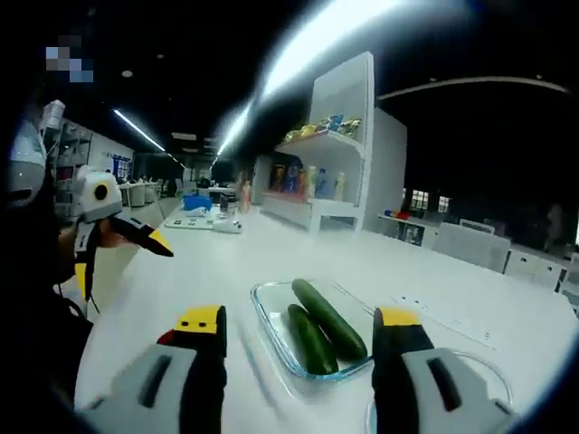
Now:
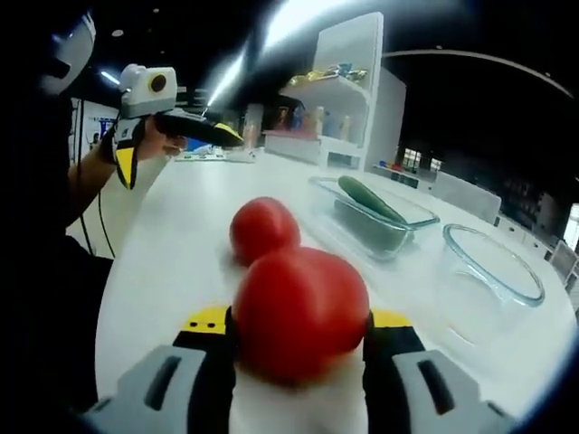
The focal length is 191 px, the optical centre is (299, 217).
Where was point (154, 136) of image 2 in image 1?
[112, 236]
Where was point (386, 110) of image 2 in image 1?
[388, 156]
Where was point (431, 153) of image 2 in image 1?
[438, 192]
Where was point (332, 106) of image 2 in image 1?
[326, 162]
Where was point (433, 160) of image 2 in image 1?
[441, 198]
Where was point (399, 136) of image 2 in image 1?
[403, 183]
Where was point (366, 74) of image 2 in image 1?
[360, 124]
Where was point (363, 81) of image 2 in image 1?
[356, 133]
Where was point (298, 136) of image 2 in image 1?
[290, 199]
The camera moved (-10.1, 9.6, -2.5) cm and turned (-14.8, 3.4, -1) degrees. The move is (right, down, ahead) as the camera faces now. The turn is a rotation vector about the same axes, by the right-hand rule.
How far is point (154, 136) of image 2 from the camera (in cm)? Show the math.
In image 1: (112, 236)
Lens distortion: too large to triangulate
Depth ≈ 21.0 cm
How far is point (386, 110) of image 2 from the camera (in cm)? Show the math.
In image 1: (388, 156)
Lens distortion: too large to triangulate
Depth ≈ 269.1 cm
